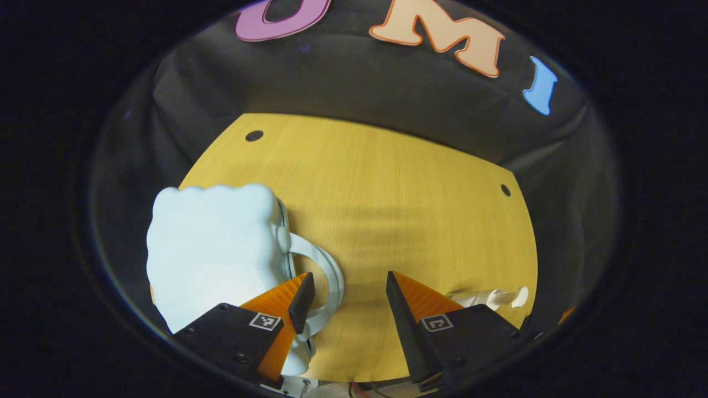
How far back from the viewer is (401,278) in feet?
0.420

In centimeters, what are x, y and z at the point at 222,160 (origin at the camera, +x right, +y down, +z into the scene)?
(-36.9, -13.7, 38.0)

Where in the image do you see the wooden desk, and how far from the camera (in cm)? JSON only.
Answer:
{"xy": [387, 182], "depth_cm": 37.8}

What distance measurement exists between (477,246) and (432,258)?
13.4cm

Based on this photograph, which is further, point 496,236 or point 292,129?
point 292,129

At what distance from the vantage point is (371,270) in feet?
0.881

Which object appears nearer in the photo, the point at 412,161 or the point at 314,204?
the point at 314,204

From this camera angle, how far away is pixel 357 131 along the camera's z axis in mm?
481

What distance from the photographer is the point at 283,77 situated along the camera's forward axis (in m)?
0.371

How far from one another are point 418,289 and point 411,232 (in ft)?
0.709

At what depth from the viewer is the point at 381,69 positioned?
0.336m

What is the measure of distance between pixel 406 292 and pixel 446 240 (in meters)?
0.258

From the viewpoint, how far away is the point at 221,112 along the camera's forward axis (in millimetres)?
487

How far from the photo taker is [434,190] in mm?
383

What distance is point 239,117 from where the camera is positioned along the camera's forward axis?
1.662ft

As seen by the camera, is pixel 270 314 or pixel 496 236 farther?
pixel 496 236

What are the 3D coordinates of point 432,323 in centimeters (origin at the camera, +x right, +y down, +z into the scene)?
(3.9, 6.7, 6.1)

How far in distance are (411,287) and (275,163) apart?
391 mm
